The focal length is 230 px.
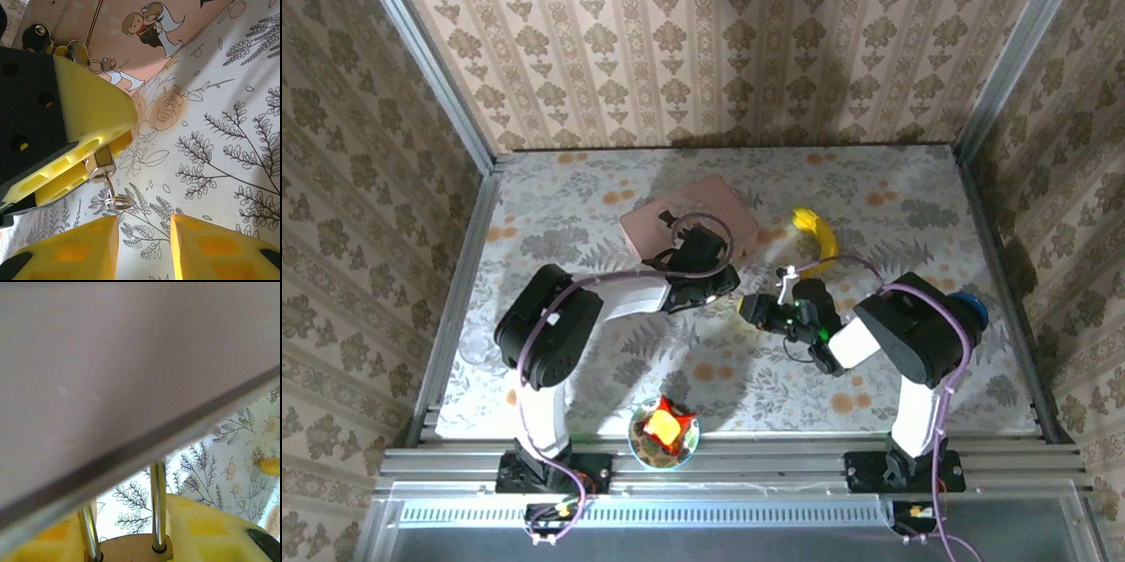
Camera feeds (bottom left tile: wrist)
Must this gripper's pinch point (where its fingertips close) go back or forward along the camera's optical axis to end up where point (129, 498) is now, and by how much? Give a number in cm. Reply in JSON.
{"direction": "forward", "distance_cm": 3.3}

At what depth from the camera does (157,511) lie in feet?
0.254

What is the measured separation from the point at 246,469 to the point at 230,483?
24mm

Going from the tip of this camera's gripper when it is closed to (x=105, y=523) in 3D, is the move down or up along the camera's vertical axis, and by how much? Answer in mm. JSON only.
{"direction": "down", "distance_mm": 19}

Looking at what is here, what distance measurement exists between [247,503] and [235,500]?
0.065ft

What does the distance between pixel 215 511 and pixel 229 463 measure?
0.115 meters

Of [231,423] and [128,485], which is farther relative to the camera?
[231,423]

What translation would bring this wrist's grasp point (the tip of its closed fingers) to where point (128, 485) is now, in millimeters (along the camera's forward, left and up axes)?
(31, 2, 0)

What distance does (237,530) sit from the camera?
0.064 meters

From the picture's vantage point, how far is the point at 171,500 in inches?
3.25

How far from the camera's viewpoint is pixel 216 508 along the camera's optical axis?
177 mm

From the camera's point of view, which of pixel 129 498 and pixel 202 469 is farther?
pixel 202 469

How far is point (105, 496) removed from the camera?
0.116 m

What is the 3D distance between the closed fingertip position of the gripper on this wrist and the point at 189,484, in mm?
73

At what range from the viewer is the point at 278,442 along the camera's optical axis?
0.229m

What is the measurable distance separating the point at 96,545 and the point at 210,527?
38 millimetres

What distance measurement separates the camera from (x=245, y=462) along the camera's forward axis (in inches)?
7.71

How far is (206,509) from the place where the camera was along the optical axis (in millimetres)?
76

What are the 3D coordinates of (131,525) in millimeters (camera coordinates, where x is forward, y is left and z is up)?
(129, 5, -59)

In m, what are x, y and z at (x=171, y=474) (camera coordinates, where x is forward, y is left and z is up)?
(0.144, -0.019, -0.033)

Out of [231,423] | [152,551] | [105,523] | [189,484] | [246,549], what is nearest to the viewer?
[246,549]

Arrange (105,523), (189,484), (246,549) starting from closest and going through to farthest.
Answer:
(246,549) → (105,523) → (189,484)

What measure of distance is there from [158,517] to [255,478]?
164mm

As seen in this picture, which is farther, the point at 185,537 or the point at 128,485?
the point at 128,485

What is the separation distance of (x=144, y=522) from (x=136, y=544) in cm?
5.5

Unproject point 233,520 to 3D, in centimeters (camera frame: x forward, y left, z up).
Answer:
(7.0, -2.8, -3.0)

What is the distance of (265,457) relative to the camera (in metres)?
0.215
